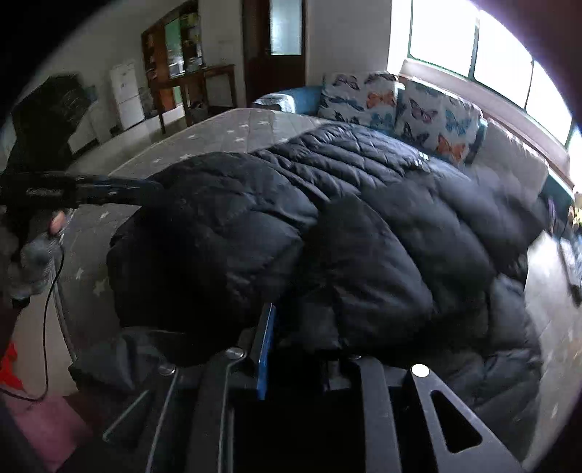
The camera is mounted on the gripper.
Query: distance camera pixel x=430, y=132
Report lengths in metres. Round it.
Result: Approx. 1.17 metres.
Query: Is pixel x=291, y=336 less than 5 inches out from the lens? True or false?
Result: True.
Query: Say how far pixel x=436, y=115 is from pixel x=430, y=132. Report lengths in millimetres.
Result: Approx. 141 millimetres.
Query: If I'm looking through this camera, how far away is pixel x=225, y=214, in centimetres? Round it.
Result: Approx. 15 centimetres.
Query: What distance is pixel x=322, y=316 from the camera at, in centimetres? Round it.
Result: Approx. 10 centimetres.
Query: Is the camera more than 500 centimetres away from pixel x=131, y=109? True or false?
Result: False.
